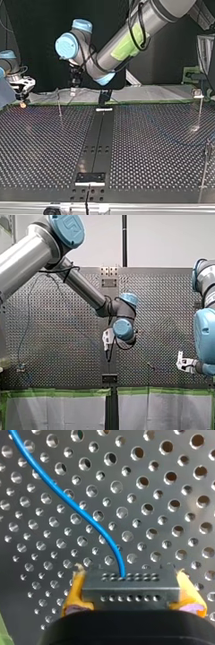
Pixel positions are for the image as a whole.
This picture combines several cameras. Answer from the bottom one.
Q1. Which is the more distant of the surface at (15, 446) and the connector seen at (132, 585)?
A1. The surface at (15, 446).

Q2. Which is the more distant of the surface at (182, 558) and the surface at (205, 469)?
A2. The surface at (182, 558).

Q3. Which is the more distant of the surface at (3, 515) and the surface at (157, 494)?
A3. The surface at (3, 515).

